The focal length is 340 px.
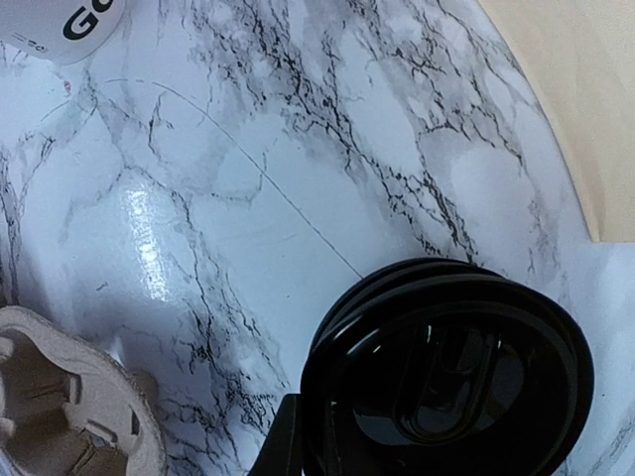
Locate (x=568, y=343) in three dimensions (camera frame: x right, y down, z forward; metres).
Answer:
(0.071, 0.030, 0.072)

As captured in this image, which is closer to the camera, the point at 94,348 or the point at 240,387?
the point at 94,348

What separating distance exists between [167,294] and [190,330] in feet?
0.063

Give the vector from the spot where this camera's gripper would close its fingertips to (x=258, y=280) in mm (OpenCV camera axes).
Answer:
(-22, -33, 47)

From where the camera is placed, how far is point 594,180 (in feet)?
0.401

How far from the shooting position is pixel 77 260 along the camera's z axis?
14.2 cm

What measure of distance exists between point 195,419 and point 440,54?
210mm

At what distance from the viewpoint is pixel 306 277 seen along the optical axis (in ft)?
0.461

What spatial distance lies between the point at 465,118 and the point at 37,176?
0.221 metres

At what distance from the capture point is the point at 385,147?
141mm

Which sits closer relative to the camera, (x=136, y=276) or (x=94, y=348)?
(x=94, y=348)

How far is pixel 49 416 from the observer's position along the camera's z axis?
0.424ft

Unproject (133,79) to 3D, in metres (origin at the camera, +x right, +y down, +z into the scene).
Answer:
(-0.088, -0.078, 0.144)

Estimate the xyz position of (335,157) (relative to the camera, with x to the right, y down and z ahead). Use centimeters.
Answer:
(1.1, -3.3, 14.1)

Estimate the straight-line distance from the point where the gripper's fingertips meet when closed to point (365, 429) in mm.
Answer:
23

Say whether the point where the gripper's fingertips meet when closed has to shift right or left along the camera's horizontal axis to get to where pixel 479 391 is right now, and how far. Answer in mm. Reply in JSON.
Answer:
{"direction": "right", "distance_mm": 54}

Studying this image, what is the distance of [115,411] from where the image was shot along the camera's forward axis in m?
0.139

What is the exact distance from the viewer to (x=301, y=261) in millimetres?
141

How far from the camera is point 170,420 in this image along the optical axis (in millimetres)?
140

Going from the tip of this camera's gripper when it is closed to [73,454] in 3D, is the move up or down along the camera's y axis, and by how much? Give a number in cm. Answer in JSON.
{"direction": "down", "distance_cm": 6.0}

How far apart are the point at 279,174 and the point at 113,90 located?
0.099 meters

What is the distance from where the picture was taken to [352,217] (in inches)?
5.54

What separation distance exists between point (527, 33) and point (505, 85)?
0.100ft

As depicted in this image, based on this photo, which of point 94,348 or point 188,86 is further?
point 188,86

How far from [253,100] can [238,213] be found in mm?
51
